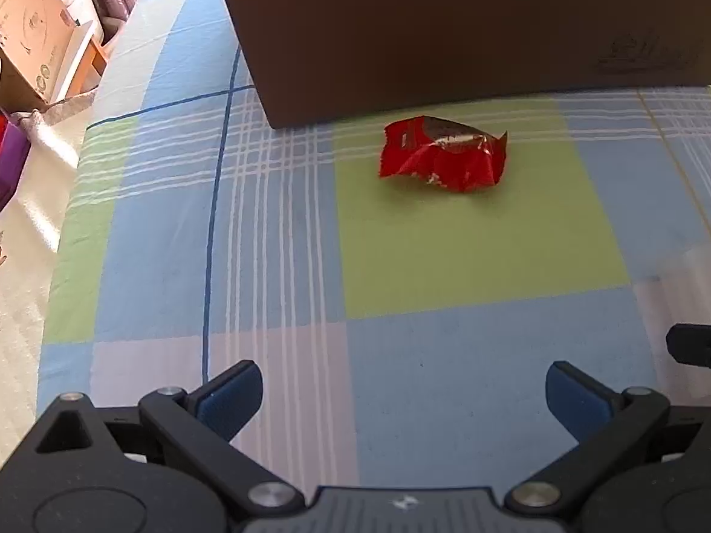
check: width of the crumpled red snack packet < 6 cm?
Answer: yes
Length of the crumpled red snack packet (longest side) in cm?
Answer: 6.4 cm.
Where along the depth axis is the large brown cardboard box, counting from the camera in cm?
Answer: I'd estimate 21.8 cm.
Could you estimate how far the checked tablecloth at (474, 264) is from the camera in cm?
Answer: Maybe 22.3 cm.
